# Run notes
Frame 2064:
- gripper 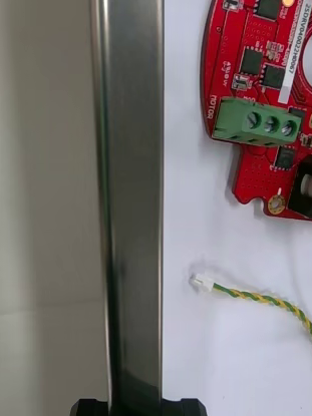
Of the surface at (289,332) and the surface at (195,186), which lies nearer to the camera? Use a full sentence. Depth-wise, of the surface at (289,332) and the surface at (195,186), the nearer is the surface at (195,186).
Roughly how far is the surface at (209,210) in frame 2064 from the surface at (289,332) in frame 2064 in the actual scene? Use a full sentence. The Euclidean distance from the surface at (209,210) in frame 2064 to the surface at (289,332) in frame 2064 measures 9.1 cm.
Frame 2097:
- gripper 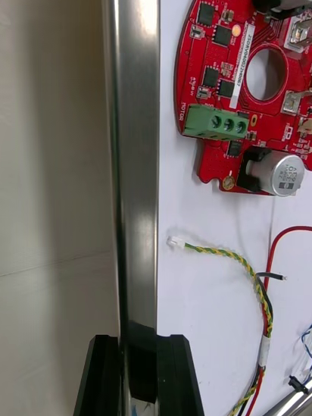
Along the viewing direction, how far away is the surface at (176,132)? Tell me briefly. The surface at (176,132) is at a depth of 14.6 cm.
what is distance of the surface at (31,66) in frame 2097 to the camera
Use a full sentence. From the lens, the surface at (31,66) in frame 2097 is about 10.3 cm away.
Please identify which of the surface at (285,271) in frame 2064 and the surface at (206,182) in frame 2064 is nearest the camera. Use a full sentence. Out of the surface at (285,271) in frame 2064 and the surface at (206,182) in frame 2064, closest to the camera is the surface at (206,182) in frame 2064.
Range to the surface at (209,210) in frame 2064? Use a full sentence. The estimated depth of the surface at (209,210) in frame 2064 from the camera is 17.6 cm.
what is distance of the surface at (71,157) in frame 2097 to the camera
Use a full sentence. The camera's distance to the surface at (71,157) in frame 2097 comes out to 11.9 cm.
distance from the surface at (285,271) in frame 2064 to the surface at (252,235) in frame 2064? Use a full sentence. A straight line from the surface at (285,271) in frame 2064 to the surface at (252,235) in frame 2064 would be 3.1 cm long.
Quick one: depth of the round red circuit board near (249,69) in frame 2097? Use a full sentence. The depth of the round red circuit board near (249,69) in frame 2097 is 15.3 cm.
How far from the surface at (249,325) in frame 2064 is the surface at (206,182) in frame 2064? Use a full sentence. The actual distance between the surface at (206,182) in frame 2064 and the surface at (249,325) in frame 2064 is close to 8.3 cm.
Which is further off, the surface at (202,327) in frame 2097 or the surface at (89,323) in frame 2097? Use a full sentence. Given the surface at (202,327) in frame 2097 and the surface at (89,323) in frame 2097, the farther one from the lens is the surface at (202,327) in frame 2097.
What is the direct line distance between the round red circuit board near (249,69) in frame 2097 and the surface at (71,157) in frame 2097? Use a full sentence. Taking depth into account, the round red circuit board near (249,69) in frame 2097 and the surface at (71,157) in frame 2097 are 10.2 cm apart.
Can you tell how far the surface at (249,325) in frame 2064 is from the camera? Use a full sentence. The surface at (249,325) in frame 2064 lies at roughly 20.4 cm from the camera.
